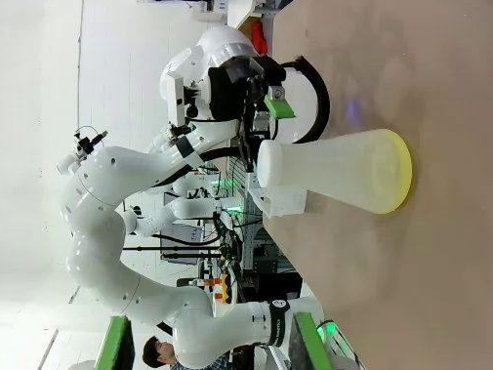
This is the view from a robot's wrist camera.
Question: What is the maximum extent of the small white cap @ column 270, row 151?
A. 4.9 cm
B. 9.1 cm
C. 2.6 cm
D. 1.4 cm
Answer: A.

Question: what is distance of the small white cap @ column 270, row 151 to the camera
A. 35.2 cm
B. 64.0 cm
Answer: A.

